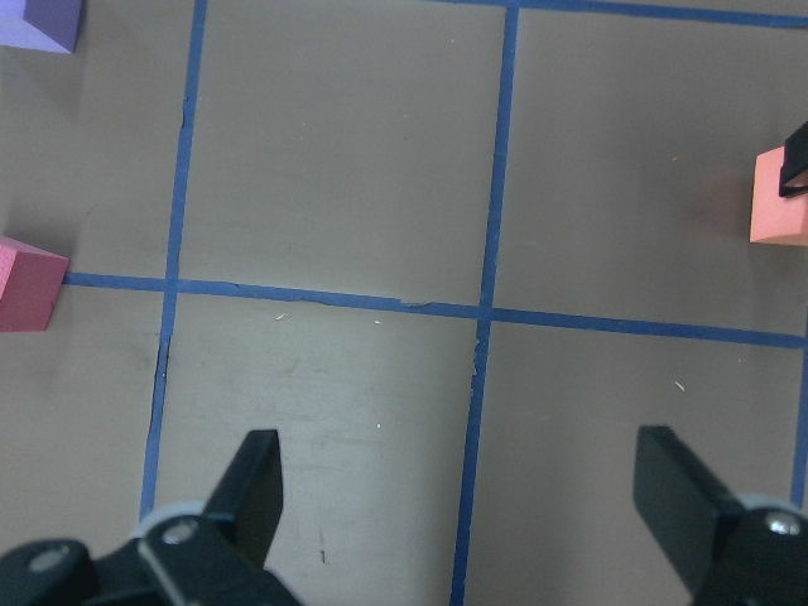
To point the jaws dead-on at the orange block located at x=778, y=217, how much should they move horizontally and vertically in the tool frame, in cm? right: 22.2 cm; up: 4.5 cm
How far away along the pointing direction is the orange block located at x=778, y=217 from the gripper fingertips, in cm? 24.6 cm
